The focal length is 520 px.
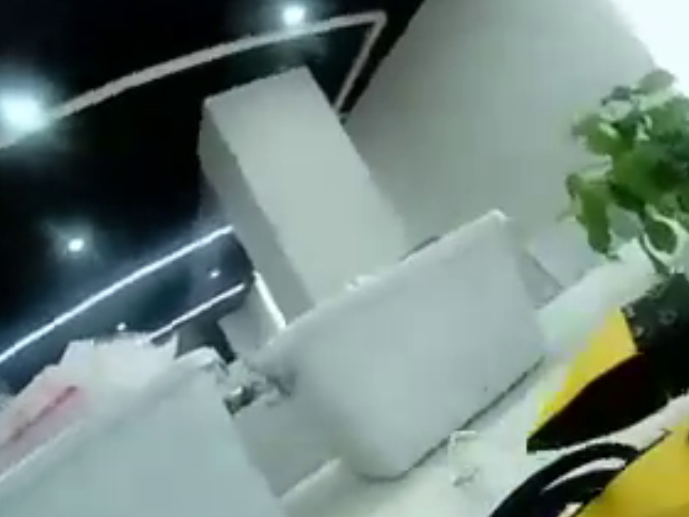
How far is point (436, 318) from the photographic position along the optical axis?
2.284 ft

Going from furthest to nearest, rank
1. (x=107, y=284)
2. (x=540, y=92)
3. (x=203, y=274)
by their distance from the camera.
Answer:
(x=203, y=274) → (x=107, y=284) → (x=540, y=92)

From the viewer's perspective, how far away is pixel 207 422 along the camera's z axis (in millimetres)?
606

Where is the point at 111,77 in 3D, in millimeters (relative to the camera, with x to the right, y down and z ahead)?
(-1410, -1070, 2719)

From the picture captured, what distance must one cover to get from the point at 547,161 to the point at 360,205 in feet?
3.86

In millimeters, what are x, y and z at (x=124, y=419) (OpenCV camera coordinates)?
(-271, 178, 559)

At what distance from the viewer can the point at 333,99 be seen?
437.6 cm

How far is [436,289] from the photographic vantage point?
0.70 meters

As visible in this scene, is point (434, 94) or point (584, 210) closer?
point (584, 210)

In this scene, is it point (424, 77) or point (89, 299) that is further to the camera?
point (89, 299)

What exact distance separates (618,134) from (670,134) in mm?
94

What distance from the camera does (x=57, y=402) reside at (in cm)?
56.4

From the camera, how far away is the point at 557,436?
0.14 m

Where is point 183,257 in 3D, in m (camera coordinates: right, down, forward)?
(-1.684, -0.045, 5.223)

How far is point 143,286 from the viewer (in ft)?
17.08

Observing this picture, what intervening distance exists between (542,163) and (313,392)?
274.6cm

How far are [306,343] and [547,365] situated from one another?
1.237 ft

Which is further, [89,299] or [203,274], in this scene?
[203,274]

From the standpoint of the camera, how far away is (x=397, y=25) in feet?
11.83

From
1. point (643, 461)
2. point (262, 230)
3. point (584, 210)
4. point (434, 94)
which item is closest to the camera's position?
point (643, 461)

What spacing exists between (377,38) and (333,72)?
46.4cm

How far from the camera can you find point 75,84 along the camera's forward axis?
258.2cm

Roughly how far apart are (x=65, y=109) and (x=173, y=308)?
130.72 inches
